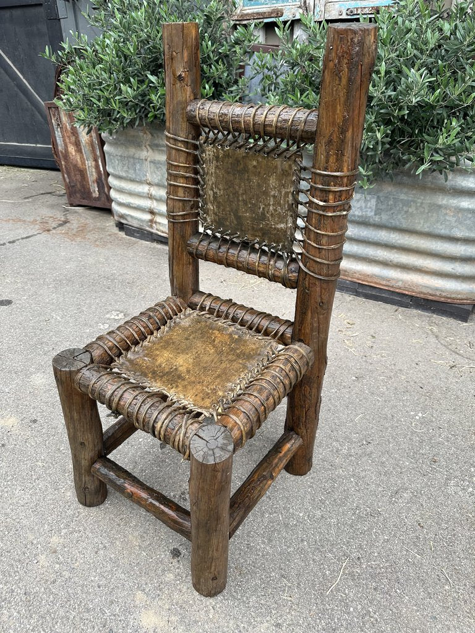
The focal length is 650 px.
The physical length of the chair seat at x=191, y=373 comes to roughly 0.52 metres.
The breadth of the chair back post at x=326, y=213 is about 0.08 metres.
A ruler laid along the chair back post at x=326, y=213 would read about 0.97 metres.
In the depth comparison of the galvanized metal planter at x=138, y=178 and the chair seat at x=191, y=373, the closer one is the chair seat.
